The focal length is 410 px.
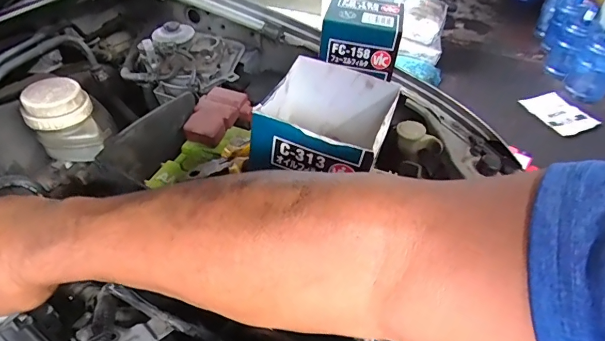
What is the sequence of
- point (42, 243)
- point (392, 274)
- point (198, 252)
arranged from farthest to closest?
point (42, 243), point (198, 252), point (392, 274)

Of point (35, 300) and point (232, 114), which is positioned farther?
point (232, 114)

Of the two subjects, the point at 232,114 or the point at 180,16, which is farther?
the point at 180,16

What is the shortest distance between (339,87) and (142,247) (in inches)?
10.02

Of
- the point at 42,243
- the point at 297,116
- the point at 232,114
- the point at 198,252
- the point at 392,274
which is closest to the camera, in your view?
the point at 392,274

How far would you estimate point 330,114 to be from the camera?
1.490ft

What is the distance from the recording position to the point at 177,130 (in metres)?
0.56

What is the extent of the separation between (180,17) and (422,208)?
694 mm

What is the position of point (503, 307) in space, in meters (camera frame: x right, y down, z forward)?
(0.087, 0.059, 0.179)

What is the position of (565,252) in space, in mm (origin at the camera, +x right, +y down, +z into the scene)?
(111, 35, 175)

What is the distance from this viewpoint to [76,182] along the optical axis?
0.60 metres

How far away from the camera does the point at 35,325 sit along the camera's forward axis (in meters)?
0.37

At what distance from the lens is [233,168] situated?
50.7 cm

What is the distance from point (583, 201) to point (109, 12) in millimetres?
782

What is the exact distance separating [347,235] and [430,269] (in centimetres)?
4.3

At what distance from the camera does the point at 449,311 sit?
0.625ft

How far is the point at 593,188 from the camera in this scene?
19.1 cm

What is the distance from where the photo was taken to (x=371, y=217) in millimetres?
210

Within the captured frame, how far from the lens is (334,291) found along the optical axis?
0.22 meters

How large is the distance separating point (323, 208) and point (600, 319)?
0.411ft

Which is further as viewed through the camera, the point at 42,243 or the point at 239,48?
the point at 239,48

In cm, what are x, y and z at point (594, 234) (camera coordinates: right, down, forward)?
(12.4, 2.7, 17.5)

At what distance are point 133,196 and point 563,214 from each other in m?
0.24
